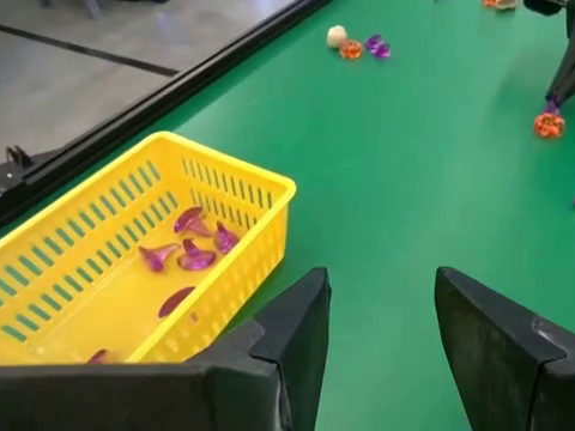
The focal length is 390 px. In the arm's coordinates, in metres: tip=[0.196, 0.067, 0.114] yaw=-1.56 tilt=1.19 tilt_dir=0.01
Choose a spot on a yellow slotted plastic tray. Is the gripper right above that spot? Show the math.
Yellow slotted plastic tray: pixel (67, 281)
Where the gripper would land: (373, 418)
Offset right in the picture: about -0.171 m
Offset up in the picture: about 0.071 m
Picture right, in the arm's axes = (cos(yaw), sin(yaw)) = (cos(-1.56), sin(-1.56)) = (0.011, -1.000)
Picture up, in the arm's axes = (-sin(yaw), cos(yaw)) = (1.000, 0.011)
Move = offset right * picture right + offset up * picture up = -0.171 * (0.011, -1.000) + 0.071 * (1.000, 0.011) = (0.069, 0.172) m
Goal = tip + move = (0.196, 0.067) + (0.069, 0.172) = (0.265, 0.239) m
Length of the move = sqrt(0.069^2 + 0.172^2) = 0.185 m
Lined up (within 0.02 m)? 0.185 >= 0.02, so no
